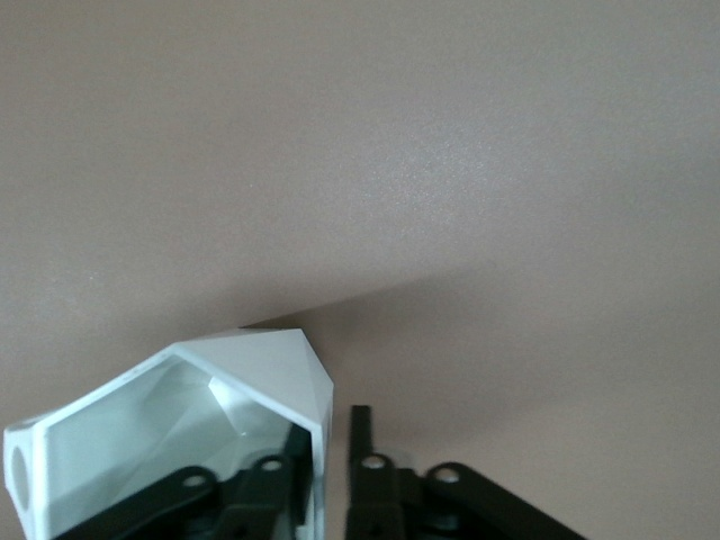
What is the depth value of the cup near (169, 434) (centimeters)? Return JSON. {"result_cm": 17.3}
What is the distance between the camera and the spot at pixel (177, 61) (centimeters)? Return JSON. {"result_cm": 19.9}
How far off is the spot at pixel (631, 443) from whoever took this picture (centimeters)? Return JSON. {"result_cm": 20.4}
please estimate depth for the spot at pixel (551, 251)
(in centimeters) Return JSON. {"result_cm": 20.0}
Can you tell if the spot at pixel (177, 91) is more than 9.2 cm away from the camera? Return JSON. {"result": true}
Depth reading at the spot at pixel (567, 59) (centimeters)? Return JSON. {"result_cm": 19.4}
Depth to the spot at pixel (559, 350), please. (in centimeters) Return JSON. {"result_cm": 20.3}
please estimate depth for the spot at pixel (488, 93)
(in centimeters) Return JSON. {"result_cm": 19.6}
